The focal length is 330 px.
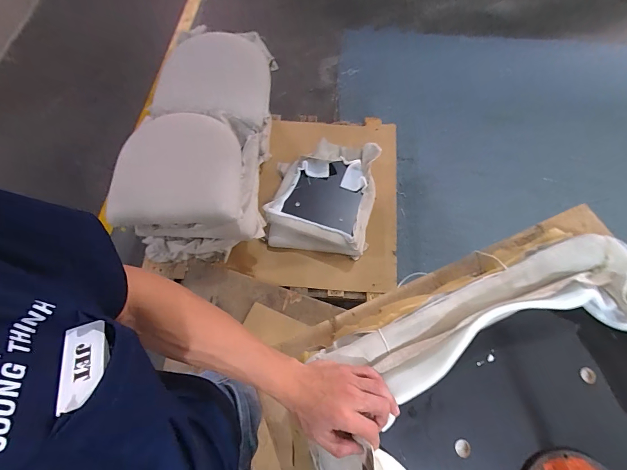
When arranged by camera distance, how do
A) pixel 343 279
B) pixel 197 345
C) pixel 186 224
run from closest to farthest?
pixel 197 345, pixel 186 224, pixel 343 279

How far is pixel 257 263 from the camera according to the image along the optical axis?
1605 mm

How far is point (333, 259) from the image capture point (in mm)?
1589

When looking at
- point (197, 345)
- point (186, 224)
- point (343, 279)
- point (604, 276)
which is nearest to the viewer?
point (197, 345)

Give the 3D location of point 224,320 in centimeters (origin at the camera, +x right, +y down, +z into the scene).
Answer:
(-11.1, 10.6, 42.0)

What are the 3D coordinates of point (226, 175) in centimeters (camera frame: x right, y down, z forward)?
(-35.9, -25.0, 139.7)

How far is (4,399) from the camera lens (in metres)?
0.180

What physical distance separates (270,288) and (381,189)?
0.793m

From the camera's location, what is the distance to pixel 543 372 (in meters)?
0.471

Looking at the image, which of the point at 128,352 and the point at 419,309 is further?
the point at 419,309

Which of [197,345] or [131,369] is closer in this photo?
[131,369]

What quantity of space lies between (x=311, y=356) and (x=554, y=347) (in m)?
0.373

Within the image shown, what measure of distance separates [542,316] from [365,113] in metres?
1.986

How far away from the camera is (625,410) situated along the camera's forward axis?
0.447 m

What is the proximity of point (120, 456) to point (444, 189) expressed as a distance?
197.1 cm

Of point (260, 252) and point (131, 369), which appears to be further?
point (260, 252)

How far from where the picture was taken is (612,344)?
18.74 inches

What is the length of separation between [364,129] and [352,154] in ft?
0.987

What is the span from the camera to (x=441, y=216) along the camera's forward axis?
6.093 ft

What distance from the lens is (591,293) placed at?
1.536 feet

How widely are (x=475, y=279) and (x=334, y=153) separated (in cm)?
123.1

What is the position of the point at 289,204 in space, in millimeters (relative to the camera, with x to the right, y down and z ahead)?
(-111, -149, 1606)

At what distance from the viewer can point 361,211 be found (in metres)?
1.560
